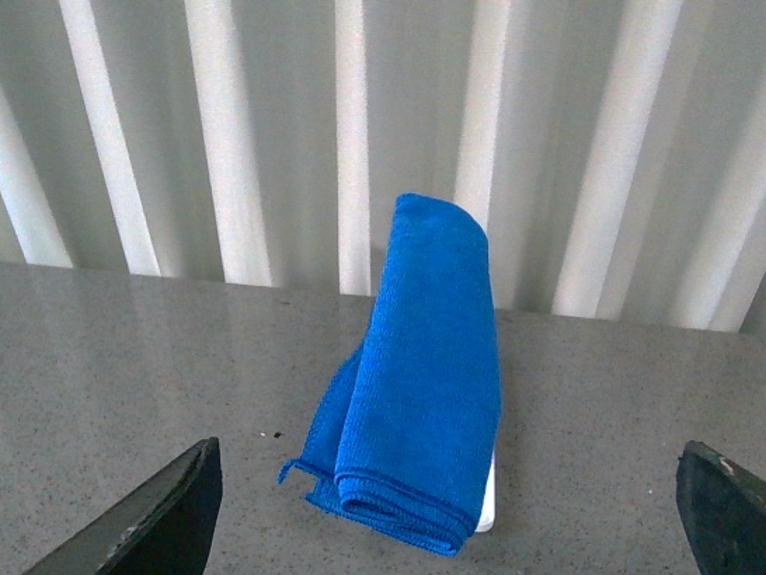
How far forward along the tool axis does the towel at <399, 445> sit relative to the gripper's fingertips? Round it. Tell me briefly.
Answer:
It's 0.18m.
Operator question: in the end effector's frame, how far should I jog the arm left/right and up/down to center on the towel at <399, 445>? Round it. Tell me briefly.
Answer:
Move 0.01m to the left and 0.15m down.
